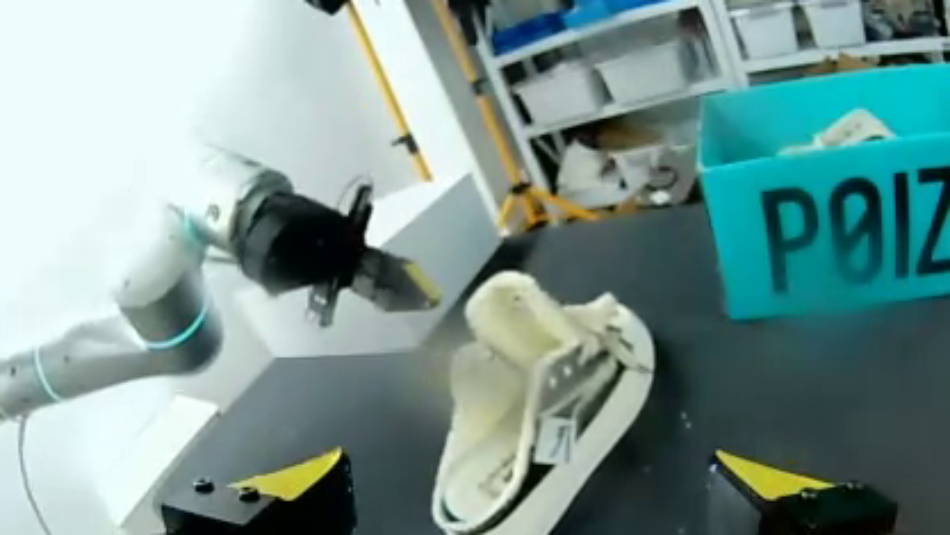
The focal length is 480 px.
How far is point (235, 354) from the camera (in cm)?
145.5
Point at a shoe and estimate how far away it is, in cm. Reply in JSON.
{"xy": [543, 390], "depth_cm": 33.3}
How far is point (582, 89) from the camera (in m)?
2.227
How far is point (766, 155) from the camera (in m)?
0.579
